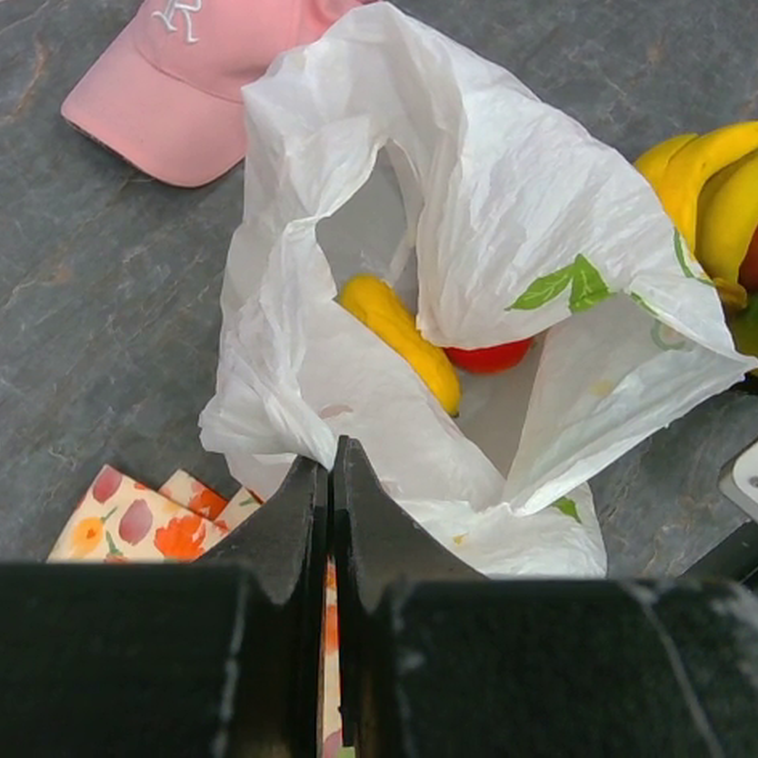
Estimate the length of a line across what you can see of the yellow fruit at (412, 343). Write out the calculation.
Actual size ≈ 10.6 cm
Edges: (350, 280), (459, 391)
Apparent size = √((459 − 350)² + (391 − 280)²) = 156 px
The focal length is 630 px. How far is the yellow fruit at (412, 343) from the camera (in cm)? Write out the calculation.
Distance = focal length × actual size / apparent size = 630 × 10.6 / 156 = 42.8 cm
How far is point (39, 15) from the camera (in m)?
0.546
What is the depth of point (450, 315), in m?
0.350
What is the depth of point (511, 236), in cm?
31.3
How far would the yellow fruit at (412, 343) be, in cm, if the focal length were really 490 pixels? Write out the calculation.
Distance = focal length × actual size / apparent size = 490 × 10.6 / 156 = 33.3 cm
